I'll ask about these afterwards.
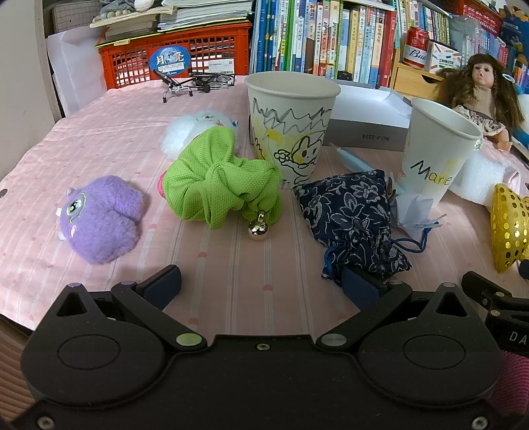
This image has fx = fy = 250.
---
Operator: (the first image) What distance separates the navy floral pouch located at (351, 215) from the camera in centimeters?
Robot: Approximately 15.7 cm.
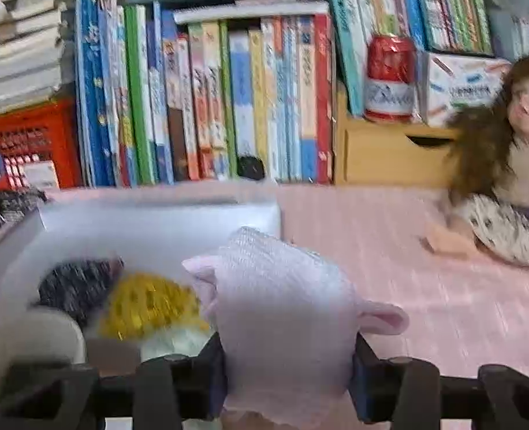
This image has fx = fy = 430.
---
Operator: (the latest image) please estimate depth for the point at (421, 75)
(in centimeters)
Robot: Approximately 50.9 cm.
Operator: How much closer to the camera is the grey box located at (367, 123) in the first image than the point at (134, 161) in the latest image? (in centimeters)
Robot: 35.5 cm.
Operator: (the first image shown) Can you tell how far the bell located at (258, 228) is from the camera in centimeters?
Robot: Approximately 16.6 cm.
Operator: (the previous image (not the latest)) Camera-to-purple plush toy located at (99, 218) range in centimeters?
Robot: Approximately 14.2 cm.
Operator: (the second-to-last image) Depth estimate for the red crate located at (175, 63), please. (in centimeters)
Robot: Approximately 48.3 cm.
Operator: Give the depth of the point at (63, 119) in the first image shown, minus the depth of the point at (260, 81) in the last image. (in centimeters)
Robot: -21.1 cm.
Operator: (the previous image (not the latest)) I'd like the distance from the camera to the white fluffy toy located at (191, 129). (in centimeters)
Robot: Approximately 22.5 cm.
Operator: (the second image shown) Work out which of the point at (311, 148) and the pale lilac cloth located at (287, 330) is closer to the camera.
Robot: The pale lilac cloth located at (287, 330).
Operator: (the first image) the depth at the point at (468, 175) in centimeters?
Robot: Approximately 17.1 cm.
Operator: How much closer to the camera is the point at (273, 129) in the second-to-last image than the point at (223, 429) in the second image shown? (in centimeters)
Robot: 5.7 cm.
